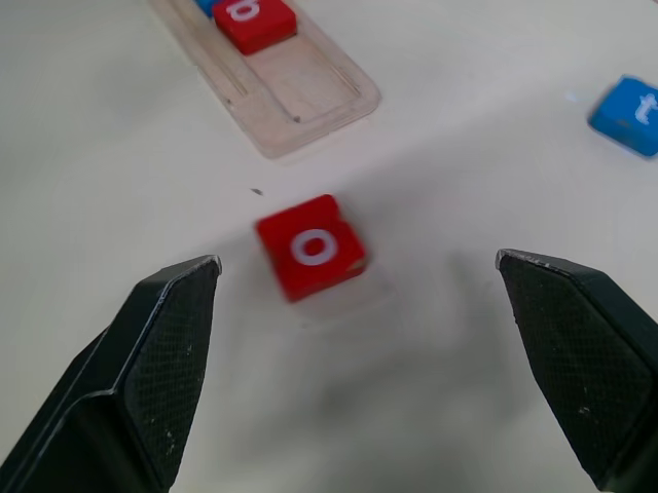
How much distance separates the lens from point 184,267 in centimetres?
8.7

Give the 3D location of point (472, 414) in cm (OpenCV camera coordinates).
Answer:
(4.1, 4.7, 11.2)

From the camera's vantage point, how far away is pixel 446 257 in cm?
14.3

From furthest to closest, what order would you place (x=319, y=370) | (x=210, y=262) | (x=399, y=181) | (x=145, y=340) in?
(x=399, y=181) → (x=319, y=370) → (x=210, y=262) → (x=145, y=340)

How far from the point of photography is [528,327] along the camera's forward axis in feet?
0.29

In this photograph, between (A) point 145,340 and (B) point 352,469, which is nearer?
(A) point 145,340

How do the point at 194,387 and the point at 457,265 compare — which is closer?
the point at 194,387

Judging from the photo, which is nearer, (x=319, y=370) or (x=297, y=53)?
(x=319, y=370)

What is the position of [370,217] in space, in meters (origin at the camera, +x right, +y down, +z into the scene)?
(0.018, -0.011, 0.153)

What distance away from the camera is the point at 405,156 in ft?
0.55

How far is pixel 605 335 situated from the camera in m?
0.07

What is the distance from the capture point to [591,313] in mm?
68

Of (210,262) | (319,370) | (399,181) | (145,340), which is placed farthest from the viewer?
(399,181)

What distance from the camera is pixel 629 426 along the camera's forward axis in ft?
0.20

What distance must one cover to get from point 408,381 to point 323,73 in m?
0.15

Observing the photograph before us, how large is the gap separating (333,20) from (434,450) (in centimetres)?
20.5

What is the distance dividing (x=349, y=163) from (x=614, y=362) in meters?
0.12

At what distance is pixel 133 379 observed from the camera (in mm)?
59

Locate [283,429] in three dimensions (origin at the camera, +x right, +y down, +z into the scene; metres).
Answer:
(-0.011, 0.052, 0.114)

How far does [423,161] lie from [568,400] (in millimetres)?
112

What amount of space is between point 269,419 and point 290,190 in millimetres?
85

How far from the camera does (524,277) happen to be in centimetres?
9.1

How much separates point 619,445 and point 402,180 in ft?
0.38
